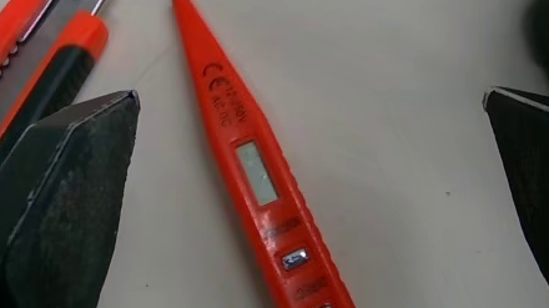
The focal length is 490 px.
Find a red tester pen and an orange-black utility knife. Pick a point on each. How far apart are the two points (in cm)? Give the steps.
Red tester pen: at (252, 176), depth ≈ 13.5 cm
Orange-black utility knife: at (9, 69), depth ≈ 15.0 cm
Gap across the image ≈ 8.2 cm
Depth gap = 15.0 - 13.5 = 1.5 cm
Distance = sqrt(gap across the image^2 + depth gap^2) = sqrt(8.2^2 + 1.5^2) = 8.3 cm
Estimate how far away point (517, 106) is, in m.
0.089
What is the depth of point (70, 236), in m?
0.066
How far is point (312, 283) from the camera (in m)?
0.124
